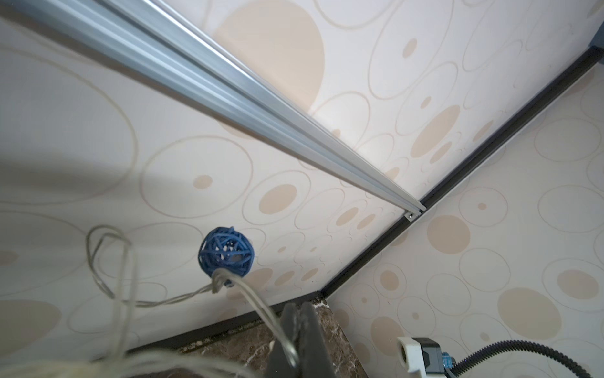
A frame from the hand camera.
### Camera-to-aluminium rail at 258,107 range? No need to be exact.
About 0.15 metres

### How far off is the spot at pixel 386,53 from the aluminium rail at 258,107? No need to be exact.
About 0.15 metres

### I need to know which is nearer the camera, the spot at pixel 386,53 or the spot at pixel 171,101.
The spot at pixel 171,101

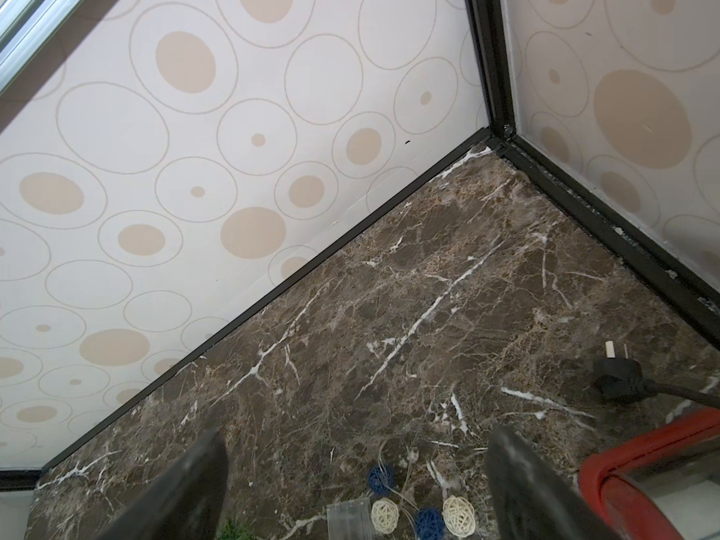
### Camera-to-lights at 417,517 range? No need to be exact.
About 0.36 metres

### How far off is the spot at pixel 325,5 from the lights at 417,517? No need to be exact.
About 0.53 metres

### I need to know which is nearer the camera, the spot at pixel 312,530 or the spot at pixel 103,390.
The spot at pixel 312,530

